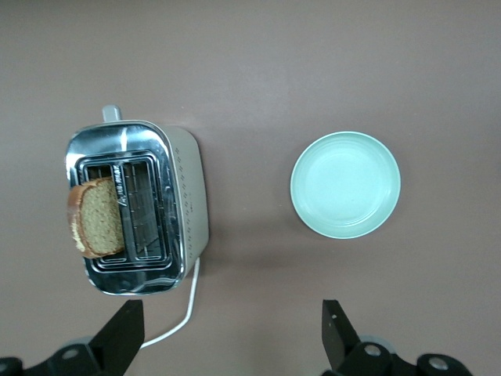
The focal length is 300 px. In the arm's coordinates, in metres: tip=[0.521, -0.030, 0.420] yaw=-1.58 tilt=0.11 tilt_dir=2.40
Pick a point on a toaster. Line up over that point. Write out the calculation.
Toaster: pixel (152, 162)
Spot straight below the gripper: (264, 185)
Offset right in the picture ≈ -0.144 m
Offset up in the picture ≈ 0.061 m
Picture right, in the arm's axes = (cos(yaw), sin(yaw)) = (cos(-1.58), sin(-1.58)) = (-0.009, -1.000)
Picture up, in the arm's axes = (-sin(yaw), cos(yaw)) = (1.000, -0.009)
Move = offset right · picture right + offset up · picture up = -0.144 · (-0.009, -1.000) + 0.061 · (1.000, -0.009) = (0.062, 0.143) m
Target = tip + move = (0.521, -0.030) + (0.062, 0.143) = (0.583, 0.113) m
Length of the move = √(0.062² + 0.143²) = 0.156 m
Lined up to begin with (within 0.02 m)? 0.156 ≥ 0.02, so no
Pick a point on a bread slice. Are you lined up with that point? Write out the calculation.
Bread slice: pixel (95, 221)
Spot straight below the gripper: (264, 185)
Offset right in the picture ≈ -0.217 m
Offset up in the picture ≈ -0.014 m
Picture right, in the arm's axes = (cos(yaw), sin(yaw)) = (cos(-1.58), sin(-1.58)) = (-0.009, -1.000)
Picture up, in the arm's axes = (-sin(yaw), cos(yaw)) = (1.000, -0.009)
Move = offset right · picture right + offset up · picture up = -0.217 · (-0.009, -1.000) + (-0.014) · (1.000, -0.009) = (-0.012, 0.217) m
Target = tip + move = (0.521, -0.030) + (-0.012, 0.217) = (0.509, 0.187) m
Length of the move = √((-0.012)² + 0.217²) = 0.217 m
Lined up (within 0.02 m)? 0.217 ≥ 0.02, so no
